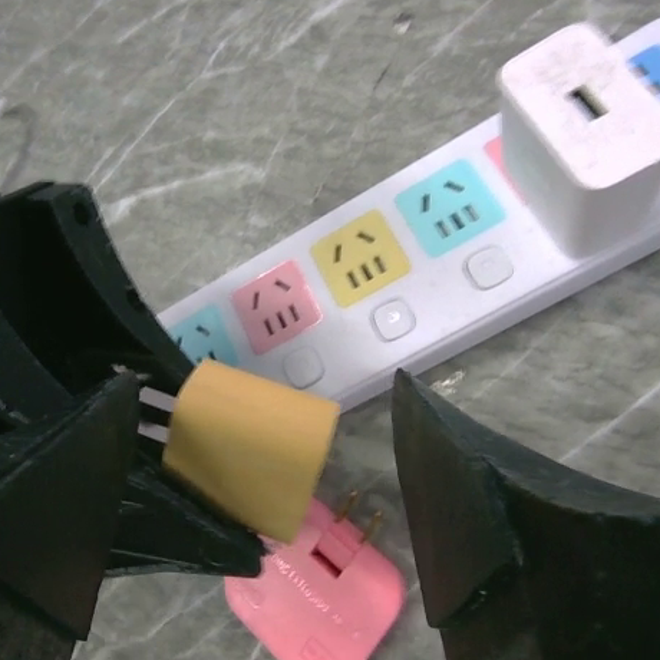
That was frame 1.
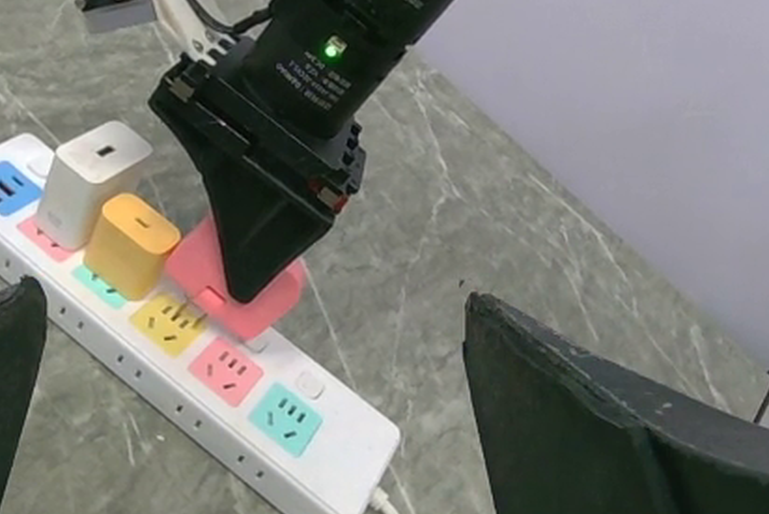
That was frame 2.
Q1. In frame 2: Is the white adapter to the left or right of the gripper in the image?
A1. Left

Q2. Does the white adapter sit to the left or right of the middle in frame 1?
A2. Right

